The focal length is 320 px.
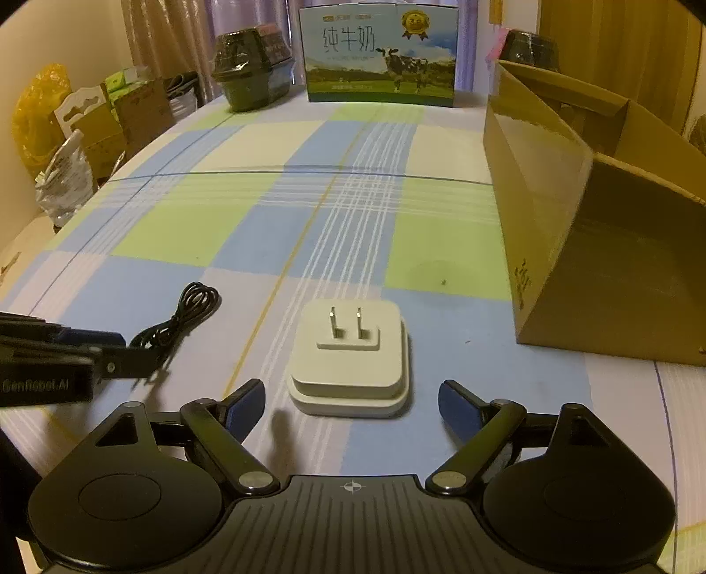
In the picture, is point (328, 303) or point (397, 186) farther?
point (397, 186)

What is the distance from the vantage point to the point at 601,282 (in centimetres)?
13.7

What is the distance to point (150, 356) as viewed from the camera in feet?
0.584

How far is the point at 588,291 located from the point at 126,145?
1336mm

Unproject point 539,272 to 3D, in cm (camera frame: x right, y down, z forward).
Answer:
(10.5, -1.9, 16.2)

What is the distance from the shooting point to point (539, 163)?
0.161 m

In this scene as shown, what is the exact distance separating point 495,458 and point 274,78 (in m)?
0.687

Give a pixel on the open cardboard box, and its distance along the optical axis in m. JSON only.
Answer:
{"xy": [573, 247], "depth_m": 0.129}

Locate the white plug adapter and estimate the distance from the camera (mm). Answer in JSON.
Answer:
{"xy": [350, 361], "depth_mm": 160}

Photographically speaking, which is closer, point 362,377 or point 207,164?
point 362,377

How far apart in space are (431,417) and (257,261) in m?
0.176

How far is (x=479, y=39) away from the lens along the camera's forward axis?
3.062ft

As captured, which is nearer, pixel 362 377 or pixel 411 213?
pixel 362 377

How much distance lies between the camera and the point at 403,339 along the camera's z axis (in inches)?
7.34

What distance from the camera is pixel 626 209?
104 millimetres

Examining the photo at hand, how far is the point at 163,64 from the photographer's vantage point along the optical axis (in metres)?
1.257

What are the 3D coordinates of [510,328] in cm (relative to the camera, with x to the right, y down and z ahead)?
(10.6, 1.5, 20.1)

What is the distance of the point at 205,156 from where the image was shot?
0.418 m

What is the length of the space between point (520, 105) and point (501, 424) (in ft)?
0.768
